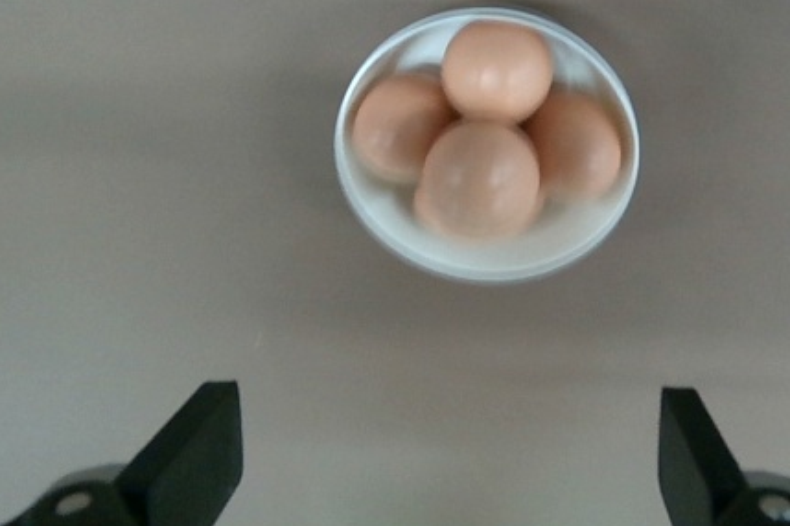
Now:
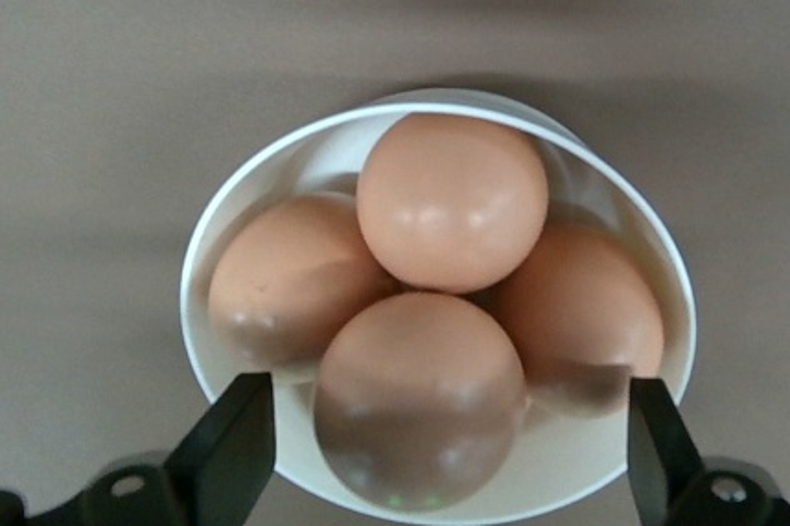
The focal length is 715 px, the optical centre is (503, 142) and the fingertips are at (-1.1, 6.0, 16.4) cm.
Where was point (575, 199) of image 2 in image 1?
[571, 79]
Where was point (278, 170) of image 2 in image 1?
[387, 59]
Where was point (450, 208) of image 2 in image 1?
[496, 75]
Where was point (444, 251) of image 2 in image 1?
[494, 98]
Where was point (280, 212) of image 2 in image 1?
[391, 82]
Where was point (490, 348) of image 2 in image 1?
[519, 152]
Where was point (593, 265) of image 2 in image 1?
[580, 113]
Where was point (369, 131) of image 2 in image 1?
[444, 32]
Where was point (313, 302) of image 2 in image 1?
[416, 130]
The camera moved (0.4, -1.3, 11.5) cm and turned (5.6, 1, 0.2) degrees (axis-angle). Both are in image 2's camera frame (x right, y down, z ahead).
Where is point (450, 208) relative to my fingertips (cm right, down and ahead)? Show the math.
Match in image 1: (496, 75)
Lens distortion: small
With the camera's turn undone = (496, 75) rotated by (-5.6, -1, -0.2) degrees = (483, 145)
Shift in y = 145 - 208 = -63 px
Pixels from centre = 145 - 142 = 3 px
Depth = (focal length * move down - pixels from centre * move ahead) / shift = (715 * (-1.3) - 3 * 11.5) / (-63) = (-929.5 - 34.5) / (-63) = -964 / (-63) = 15.3 cm
Right of the camera = (x - centre x) * depth / focal length = (450 - 503) * 15.3 / 715 = -1.1 cm
Down from the camera = (y - centre y) * depth / focal length = (208 - 142) * 15.3 / 715 = 1.4 cm
From the fingertips = (right, down, depth) - fingertips = (-1.1, 1.4, 15.3) - (-1.1, 6.0, 16.4) = (0.0, -4.6, -1.1) cm
Between the fingers? no
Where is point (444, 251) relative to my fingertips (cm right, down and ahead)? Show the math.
Match in image 1: (494, 98)
Lens distortion: small
With the camera's turn undone = (494, 98) rotated by (-5.6, -1, -0.2) degrees = (481, 168)
Shift in y = 168 - 251 = -83 px
Pixels from centre = 168 - 142 = 26 px
Depth = (focal length * move down - pixels from centre * move ahead) / shift = (715 * (-1.3) - 26 * 11.5) / (-83) = (-929.5 - 299) / (-83) = -1228.5 / (-83) = 14.8 cm
Right of the camera = (x - centre x) * depth / focal length = (444 - 503) * 14.8 / 715 = -1.2 cm
Down from the camera = (y - centre y) * depth / focal length = (251 - 142) * 14.8 / 715 = 2.3 cm
From the fingertips = (right, down, depth) - fingertips = (-1.2, 2.3, 14.8) - (-1.1, 6.0, 16.4) = (-0.1, -3.7, -1.6) cm
Between the fingers? no
